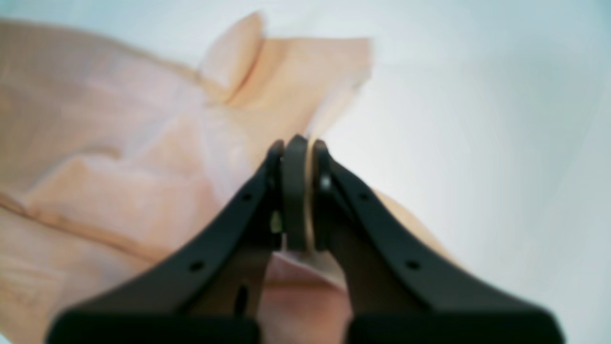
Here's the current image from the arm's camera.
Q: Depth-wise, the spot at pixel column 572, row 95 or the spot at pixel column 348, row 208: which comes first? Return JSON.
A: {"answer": "spot at pixel column 348, row 208"}
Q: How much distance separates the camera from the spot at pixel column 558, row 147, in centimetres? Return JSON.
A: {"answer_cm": 24.2}
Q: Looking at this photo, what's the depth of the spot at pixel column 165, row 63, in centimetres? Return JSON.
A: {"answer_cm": 23.6}
